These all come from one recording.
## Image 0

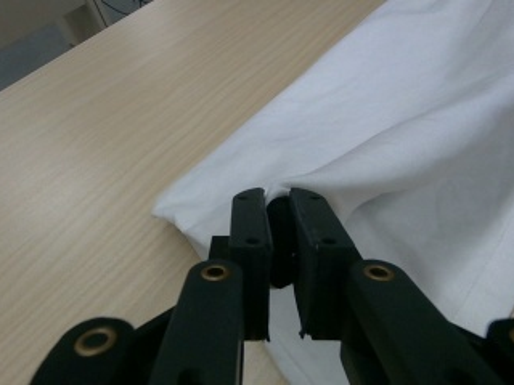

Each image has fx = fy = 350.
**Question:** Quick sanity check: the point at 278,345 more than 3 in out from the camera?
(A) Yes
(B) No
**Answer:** (A) Yes

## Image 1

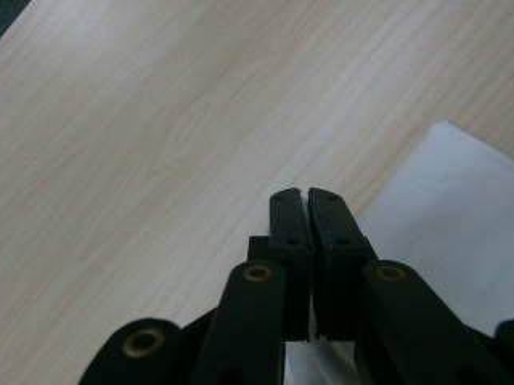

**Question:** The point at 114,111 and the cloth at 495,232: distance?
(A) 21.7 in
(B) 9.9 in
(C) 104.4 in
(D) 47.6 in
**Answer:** (B) 9.9 in

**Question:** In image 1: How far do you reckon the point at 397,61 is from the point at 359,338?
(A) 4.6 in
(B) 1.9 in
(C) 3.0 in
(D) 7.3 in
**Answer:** (D) 7.3 in

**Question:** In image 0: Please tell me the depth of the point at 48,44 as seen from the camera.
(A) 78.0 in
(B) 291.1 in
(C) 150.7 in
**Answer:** (A) 78.0 in

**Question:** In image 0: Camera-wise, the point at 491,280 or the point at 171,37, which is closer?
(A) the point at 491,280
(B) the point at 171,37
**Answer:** (A) the point at 491,280

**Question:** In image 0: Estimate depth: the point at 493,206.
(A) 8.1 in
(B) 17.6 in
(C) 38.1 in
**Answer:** (A) 8.1 in

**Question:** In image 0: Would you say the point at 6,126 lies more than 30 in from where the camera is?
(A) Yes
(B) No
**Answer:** (B) No

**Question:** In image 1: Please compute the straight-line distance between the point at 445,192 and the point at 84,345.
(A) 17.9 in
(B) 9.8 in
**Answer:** (B) 9.8 in

